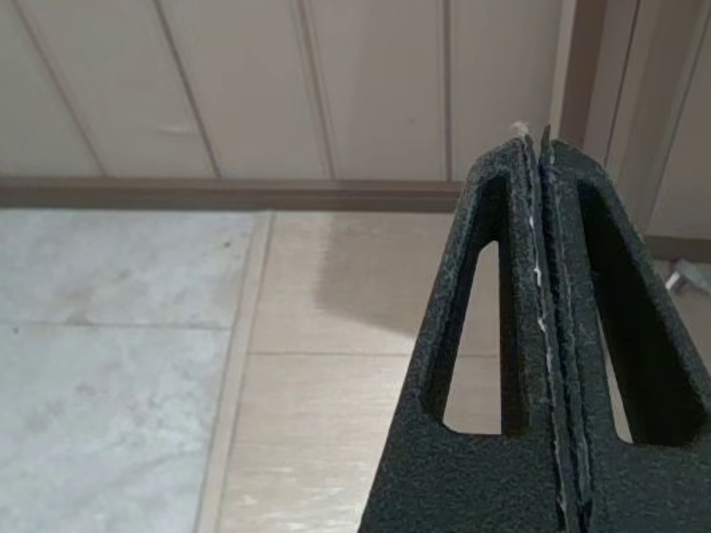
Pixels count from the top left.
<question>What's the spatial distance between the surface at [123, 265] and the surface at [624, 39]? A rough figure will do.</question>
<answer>About 0.56m.</answer>
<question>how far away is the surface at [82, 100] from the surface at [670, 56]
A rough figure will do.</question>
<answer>About 0.55m.</answer>
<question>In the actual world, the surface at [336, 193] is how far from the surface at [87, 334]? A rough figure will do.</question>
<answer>About 0.28m.</answer>
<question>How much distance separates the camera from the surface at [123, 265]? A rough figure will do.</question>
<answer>About 0.94m.</answer>
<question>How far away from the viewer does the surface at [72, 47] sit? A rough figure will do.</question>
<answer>About 0.80m.</answer>
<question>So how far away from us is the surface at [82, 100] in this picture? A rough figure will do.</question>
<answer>About 0.86m.</answer>
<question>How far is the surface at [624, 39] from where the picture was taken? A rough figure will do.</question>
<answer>About 0.65m.</answer>
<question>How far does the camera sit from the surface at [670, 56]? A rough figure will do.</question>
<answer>About 0.66m.</answer>
